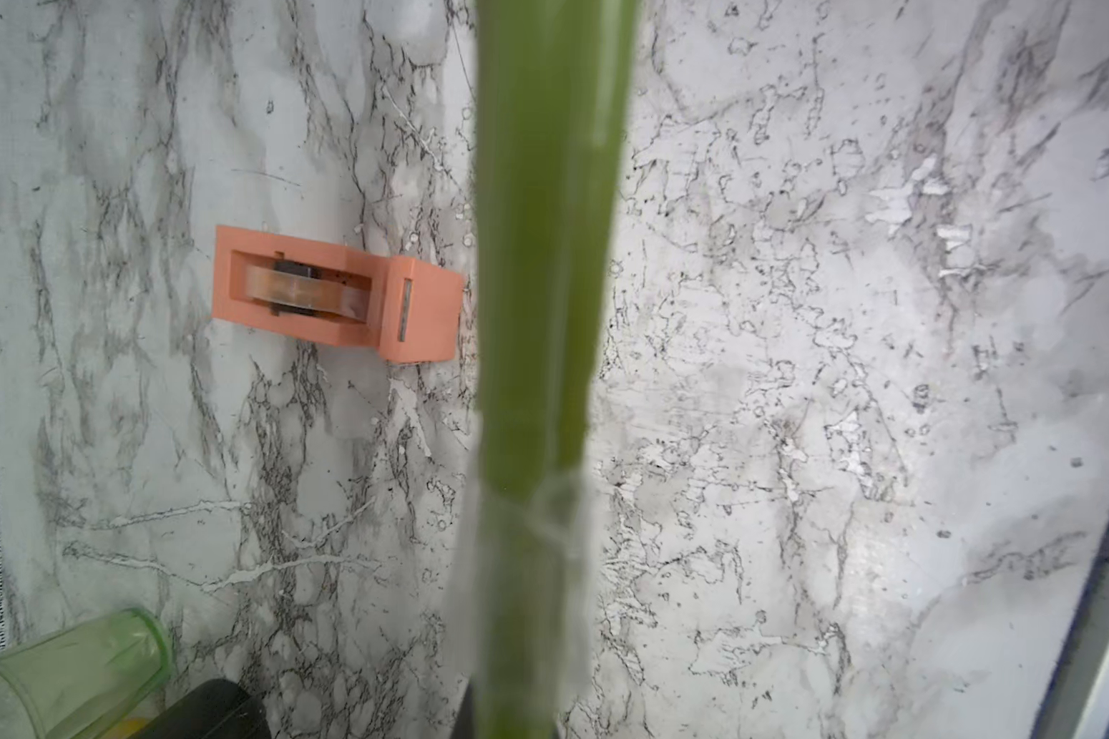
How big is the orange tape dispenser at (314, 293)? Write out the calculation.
Real size ≈ 12.2 cm
Edge pixels: (214, 276), (458, 319)
Size in pixels = √((458 - 214)² + (319 - 276)²) = 248 px
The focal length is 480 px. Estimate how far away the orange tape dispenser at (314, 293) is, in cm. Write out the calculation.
Distance = focal length · real size / size in pixels = 480 · 12.2 / 248 = 23.6 cm
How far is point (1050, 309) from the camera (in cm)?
18.4
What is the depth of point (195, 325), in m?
0.31
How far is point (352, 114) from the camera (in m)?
0.26
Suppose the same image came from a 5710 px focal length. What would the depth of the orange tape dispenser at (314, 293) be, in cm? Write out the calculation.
Distance = focal length · real size / size in pixels = 5710 · 12.2 / 248 = 280.9 cm
